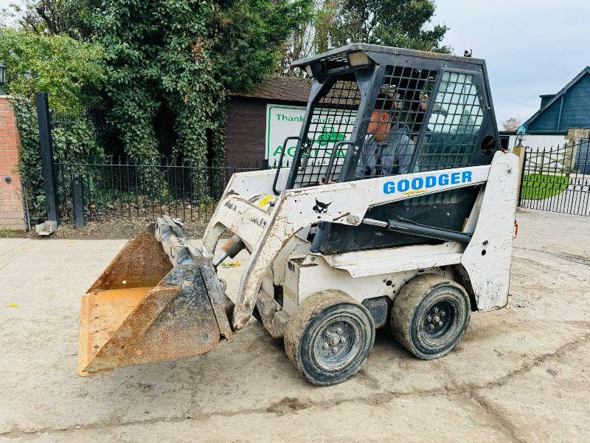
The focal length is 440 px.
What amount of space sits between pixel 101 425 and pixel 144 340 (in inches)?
27.1

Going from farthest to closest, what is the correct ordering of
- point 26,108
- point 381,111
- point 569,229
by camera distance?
point 569,229 → point 26,108 → point 381,111

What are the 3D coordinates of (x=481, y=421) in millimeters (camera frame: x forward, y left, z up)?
(2861, -1223, -1309)

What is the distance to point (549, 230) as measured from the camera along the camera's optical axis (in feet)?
29.7

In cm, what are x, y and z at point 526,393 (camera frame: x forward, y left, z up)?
(321, -170, -126)

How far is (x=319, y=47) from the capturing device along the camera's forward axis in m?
24.5

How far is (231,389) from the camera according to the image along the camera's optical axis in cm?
319

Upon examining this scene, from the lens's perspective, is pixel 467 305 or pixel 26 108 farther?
pixel 26 108

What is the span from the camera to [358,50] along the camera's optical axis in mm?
3094

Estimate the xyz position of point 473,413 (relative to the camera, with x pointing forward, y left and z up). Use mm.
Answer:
(2955, -1203, -1293)

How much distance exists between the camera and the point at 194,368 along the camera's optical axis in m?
3.48

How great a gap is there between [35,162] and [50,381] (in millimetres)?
5473

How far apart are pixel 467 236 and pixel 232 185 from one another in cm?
225

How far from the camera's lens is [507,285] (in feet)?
12.8

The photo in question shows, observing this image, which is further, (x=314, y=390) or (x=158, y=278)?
(x=158, y=278)

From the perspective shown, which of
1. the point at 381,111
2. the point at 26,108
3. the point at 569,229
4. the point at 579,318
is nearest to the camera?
the point at 381,111

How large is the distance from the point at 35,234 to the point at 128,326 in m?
6.05

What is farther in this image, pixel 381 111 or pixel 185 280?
pixel 381 111

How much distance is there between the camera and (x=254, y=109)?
11180 millimetres

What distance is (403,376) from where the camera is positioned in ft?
11.2

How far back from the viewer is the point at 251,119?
36.8 ft

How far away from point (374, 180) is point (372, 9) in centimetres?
2544

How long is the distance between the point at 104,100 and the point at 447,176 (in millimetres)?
8815
